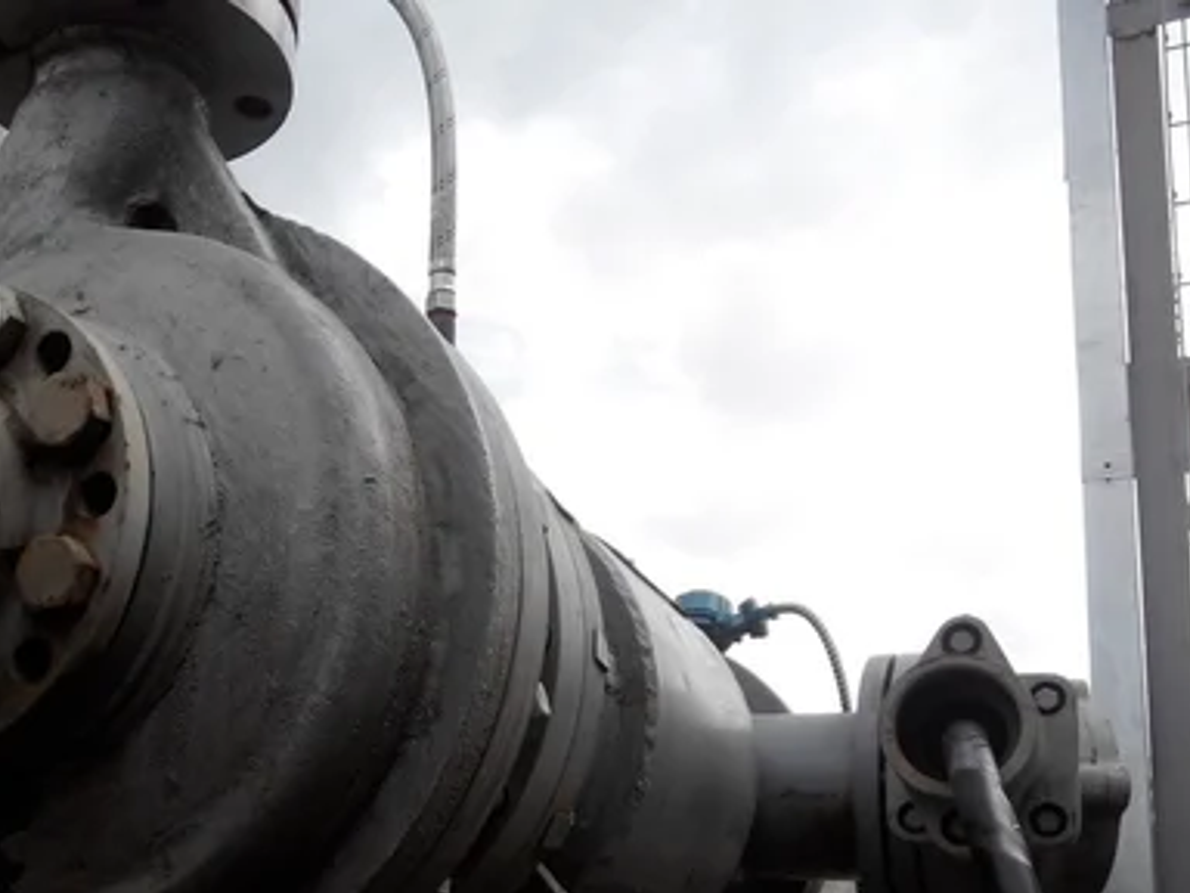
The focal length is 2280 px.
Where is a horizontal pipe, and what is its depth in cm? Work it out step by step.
Pixel: (804, 798)
Endpoints: (801, 879), (807, 714)
Size in pixels = √((807 − 801)² + (879 − 714)²) = 165 px
Physical size ≈ 13.3 cm
Distance from the camera = focal length × physical size / size in pixels = 2280 × 13.3 / 165 = 183.8 cm
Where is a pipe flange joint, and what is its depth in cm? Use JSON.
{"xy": [29, 544], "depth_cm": 129.5}
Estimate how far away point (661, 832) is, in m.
1.705
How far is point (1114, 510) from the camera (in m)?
2.209
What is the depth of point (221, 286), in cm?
141.0
